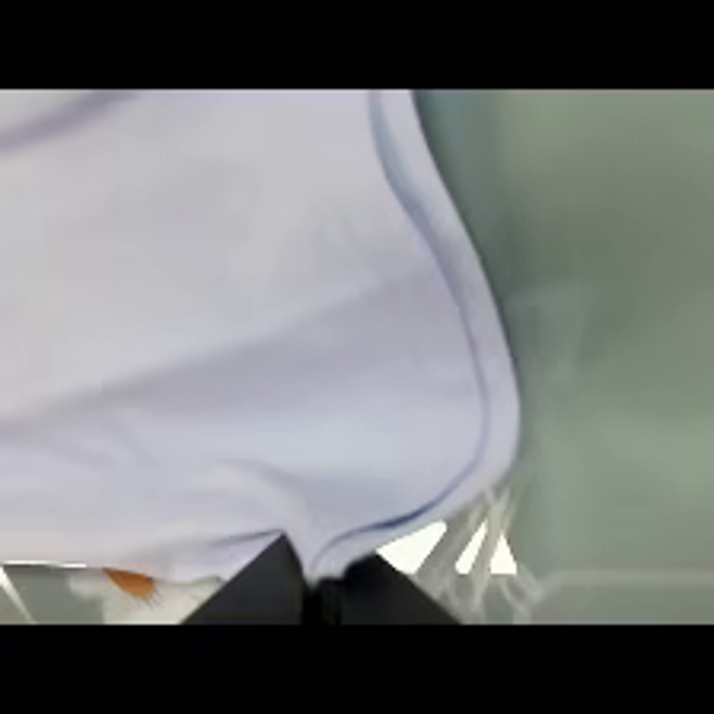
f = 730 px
Let me know the depth of the spot at (176, 243). In cm, please. Answer: 21.5 cm.
Work out how far the spot at (543, 511) is from the spot at (540, 396). In cm, please. Answer: 3.6 cm.
Verify: the spot at (262, 581) has smaller depth from the camera than the spot at (556, 425). Reply YES or NO. Answer: YES.
distance from camera to the spot at (460, 199), in cm? Answer: 17.0 cm.
What distance is the spot at (543, 511) from the camera at, in cm? Answer: 20.1 cm.
